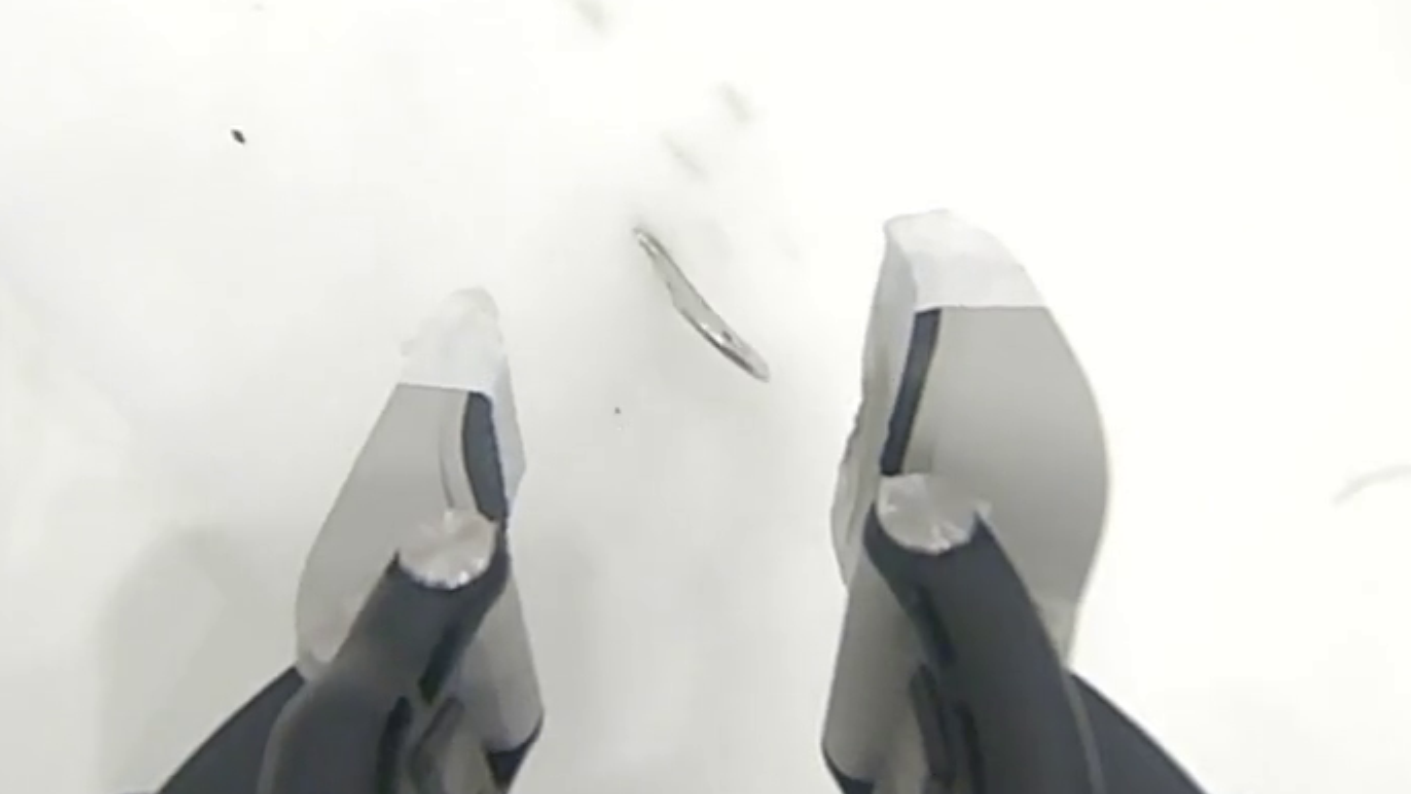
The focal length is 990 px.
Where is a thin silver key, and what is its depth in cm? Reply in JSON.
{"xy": [702, 307], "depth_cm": 16.0}
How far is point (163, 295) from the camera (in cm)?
14.6
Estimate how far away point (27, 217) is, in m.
0.145
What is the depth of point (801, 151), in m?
0.170
